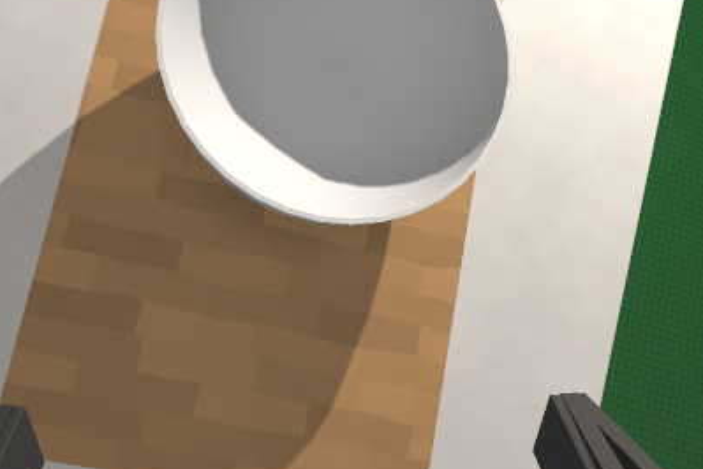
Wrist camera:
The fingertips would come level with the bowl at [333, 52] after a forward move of 34.9 cm.
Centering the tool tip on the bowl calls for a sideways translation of 3.2 cm to the right.
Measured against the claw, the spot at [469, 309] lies right.
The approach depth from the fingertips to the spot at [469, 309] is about 24.8 cm.
